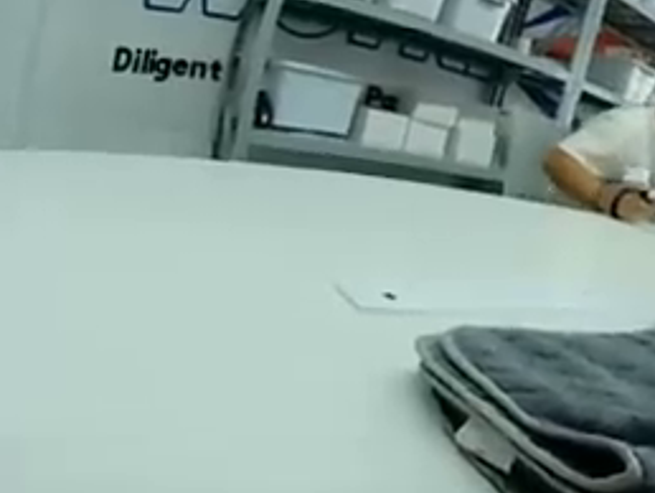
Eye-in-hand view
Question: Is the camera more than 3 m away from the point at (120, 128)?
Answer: No.

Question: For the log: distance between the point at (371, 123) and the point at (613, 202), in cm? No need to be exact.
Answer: 136 cm or so.

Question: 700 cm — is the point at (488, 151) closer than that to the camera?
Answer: Yes.

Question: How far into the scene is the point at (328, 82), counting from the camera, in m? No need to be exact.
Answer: 2.27 m from the camera.

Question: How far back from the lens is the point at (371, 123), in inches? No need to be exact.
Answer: Somewhere near 96 in.

